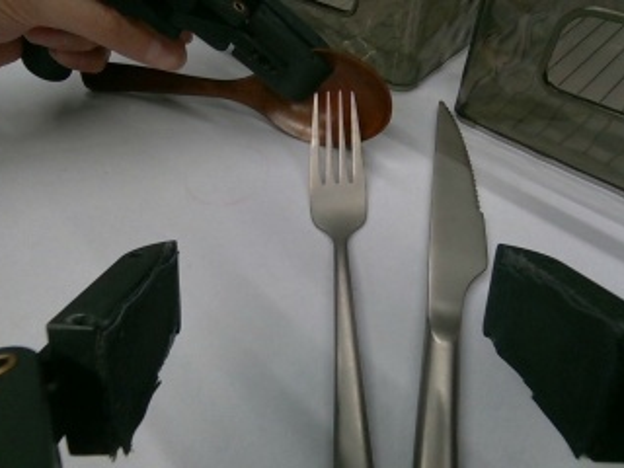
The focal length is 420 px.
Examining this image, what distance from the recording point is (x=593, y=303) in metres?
0.072

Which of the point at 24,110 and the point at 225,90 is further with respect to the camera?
the point at 24,110

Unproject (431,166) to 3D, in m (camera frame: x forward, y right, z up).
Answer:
(0.190, 0.052, 0.030)

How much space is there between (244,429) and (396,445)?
0.045m

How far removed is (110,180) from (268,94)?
86mm

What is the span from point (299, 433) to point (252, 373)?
2.4 centimetres

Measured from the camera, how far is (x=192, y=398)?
0.133 meters

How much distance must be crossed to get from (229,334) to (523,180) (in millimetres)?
135

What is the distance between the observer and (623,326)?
0.066 metres

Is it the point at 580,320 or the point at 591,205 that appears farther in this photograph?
the point at 591,205

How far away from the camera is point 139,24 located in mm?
180

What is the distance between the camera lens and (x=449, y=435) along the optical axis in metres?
0.121

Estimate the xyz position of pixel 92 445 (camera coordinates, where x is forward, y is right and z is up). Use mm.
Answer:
(62, -33, -32)

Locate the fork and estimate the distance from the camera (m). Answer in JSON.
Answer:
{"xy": [340, 209], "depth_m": 0.176}

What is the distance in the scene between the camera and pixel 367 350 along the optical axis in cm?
14.0

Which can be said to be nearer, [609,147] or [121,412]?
[121,412]

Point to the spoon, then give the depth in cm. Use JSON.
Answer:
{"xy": [365, 104], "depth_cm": 19.5}

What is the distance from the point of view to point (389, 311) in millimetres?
148

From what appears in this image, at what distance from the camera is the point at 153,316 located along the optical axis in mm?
75
